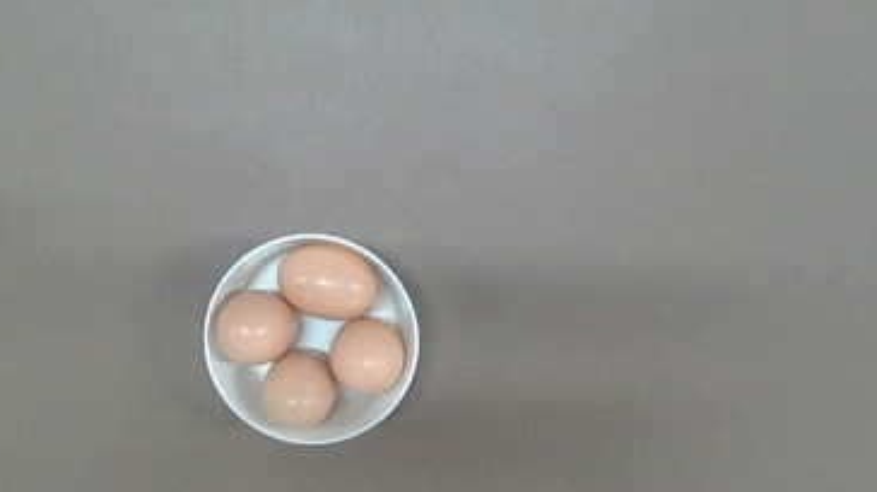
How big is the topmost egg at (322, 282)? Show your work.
Actual size ≈ 5.6 cm
Edges: (278, 282), (377, 282)
Size in pixels = 377 - 278 = 99 px
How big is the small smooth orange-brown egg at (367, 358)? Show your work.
Actual size ≈ 4.0 cm
Edges: (367, 319), (367, 391)
Size in pixels = 391 - 319 = 72 px
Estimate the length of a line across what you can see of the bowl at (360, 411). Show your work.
Actual size ≈ 12.1 cm
Edges: (203, 340), (418, 340)
Size in pixels = 418 - 203 = 215 px
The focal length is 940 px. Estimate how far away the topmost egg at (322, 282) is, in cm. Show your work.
Distance = focal length · actual size / size in pixels = 940 · 5.6 / 99 = 53.2 cm
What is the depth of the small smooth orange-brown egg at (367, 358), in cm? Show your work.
Distance = focal length · actual size / size in pixels = 940 · 4.0 / 72 = 52.2 cm
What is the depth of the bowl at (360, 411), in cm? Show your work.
Distance = focal length · actual size / size in pixels = 940 · 12.1 / 215 = 52.9 cm
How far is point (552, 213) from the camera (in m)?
0.549
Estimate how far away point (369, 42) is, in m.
0.537
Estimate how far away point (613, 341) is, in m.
0.560
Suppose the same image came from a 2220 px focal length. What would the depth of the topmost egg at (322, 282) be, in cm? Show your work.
Distance = focal length · actual size / size in pixels = 2220 · 5.6 / 99 = 125.6 cm
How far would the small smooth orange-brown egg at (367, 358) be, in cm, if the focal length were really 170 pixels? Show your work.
Distance = focal length · actual size / size in pixels = 170 · 4.0 / 72 = 9.4 cm
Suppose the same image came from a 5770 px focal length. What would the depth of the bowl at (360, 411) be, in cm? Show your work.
Distance = focal length · actual size / size in pixels = 5770 · 12.1 / 215 = 324.7 cm
